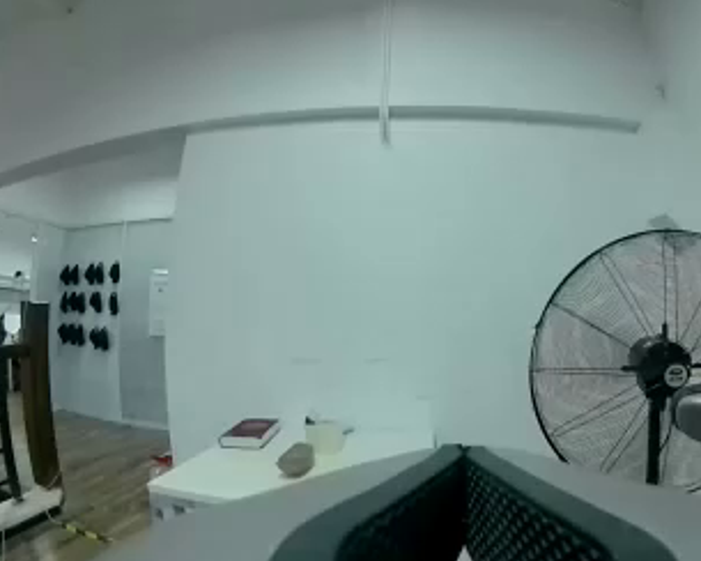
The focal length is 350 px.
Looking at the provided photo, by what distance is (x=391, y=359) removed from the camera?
4.424ft

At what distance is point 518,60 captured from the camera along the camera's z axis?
1334mm

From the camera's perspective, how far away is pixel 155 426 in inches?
140.64

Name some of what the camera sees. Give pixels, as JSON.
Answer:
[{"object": "glasses case", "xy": [297, 456]}]

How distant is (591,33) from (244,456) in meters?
2.42

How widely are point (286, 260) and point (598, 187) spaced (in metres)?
1.40

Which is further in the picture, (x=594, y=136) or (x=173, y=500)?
(x=594, y=136)

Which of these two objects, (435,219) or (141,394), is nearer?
(435,219)

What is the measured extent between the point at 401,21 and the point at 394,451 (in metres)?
1.89

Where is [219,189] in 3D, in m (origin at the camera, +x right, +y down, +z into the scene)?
(-0.611, -0.410, 1.618)

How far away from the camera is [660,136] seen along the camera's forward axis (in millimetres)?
1133

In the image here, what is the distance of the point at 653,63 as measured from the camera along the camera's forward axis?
1169 millimetres

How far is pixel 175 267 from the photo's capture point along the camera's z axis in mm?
1621

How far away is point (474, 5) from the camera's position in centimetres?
142.0

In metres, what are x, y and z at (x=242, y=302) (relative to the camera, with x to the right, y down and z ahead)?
(-0.461, 0.090, 1.521)

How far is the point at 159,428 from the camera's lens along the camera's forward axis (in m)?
3.54

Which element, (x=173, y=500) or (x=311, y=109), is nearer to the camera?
(x=173, y=500)

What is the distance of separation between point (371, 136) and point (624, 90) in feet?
4.10
